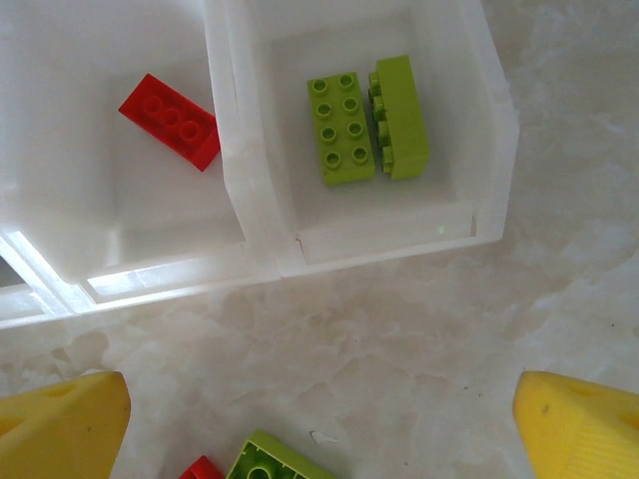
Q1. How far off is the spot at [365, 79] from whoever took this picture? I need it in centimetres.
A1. 26.1 centimetres.

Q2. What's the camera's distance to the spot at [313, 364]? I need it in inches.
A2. 9.2 inches.

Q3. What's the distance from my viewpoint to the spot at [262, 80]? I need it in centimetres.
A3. 20.4 centimetres.

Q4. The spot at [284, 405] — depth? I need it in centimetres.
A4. 23.2 centimetres.

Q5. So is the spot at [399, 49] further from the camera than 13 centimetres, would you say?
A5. Yes.

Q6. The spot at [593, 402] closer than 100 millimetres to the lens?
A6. Yes.

